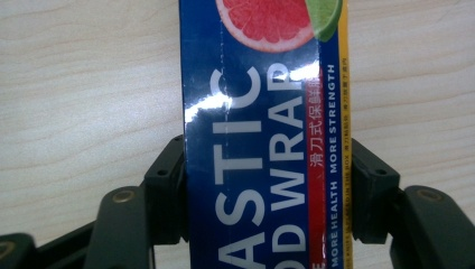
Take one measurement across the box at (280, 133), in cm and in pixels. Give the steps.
Physical size ≈ 5.0 cm
Edge pixels: (185, 136), (348, 131)
Size in the image = sqrt((348 - 185)^2 + (136 - 131)^2) = 163 px
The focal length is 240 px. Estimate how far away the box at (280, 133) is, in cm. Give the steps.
Distance from the camera = focal length * physical size / size in the image = 240 * 5.0 / 163 = 7.4 cm
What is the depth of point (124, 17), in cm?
11.4
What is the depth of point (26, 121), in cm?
11.1
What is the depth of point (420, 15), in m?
0.129
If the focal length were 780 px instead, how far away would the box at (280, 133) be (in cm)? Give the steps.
Distance from the camera = focal length * physical size / size in the image = 780 * 5.0 / 163 = 23.9 cm
